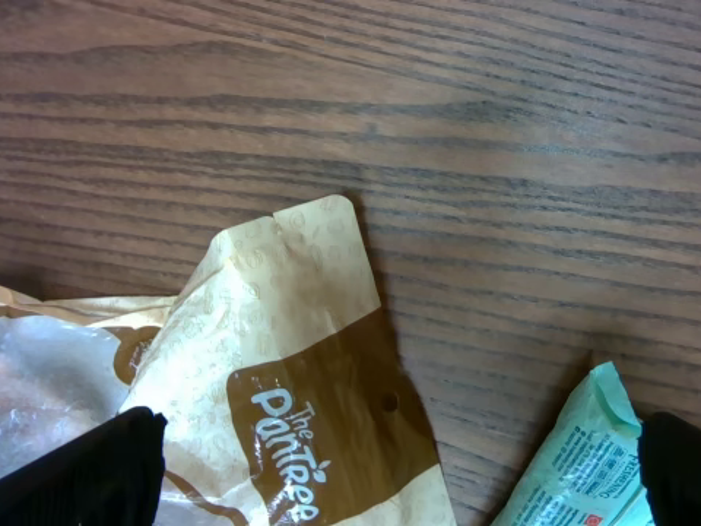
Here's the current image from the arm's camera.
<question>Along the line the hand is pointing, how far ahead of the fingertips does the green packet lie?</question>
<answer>4.0cm.</answer>
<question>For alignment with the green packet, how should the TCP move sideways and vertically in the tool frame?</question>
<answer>5.5cm to the right, 6.4cm down.</answer>
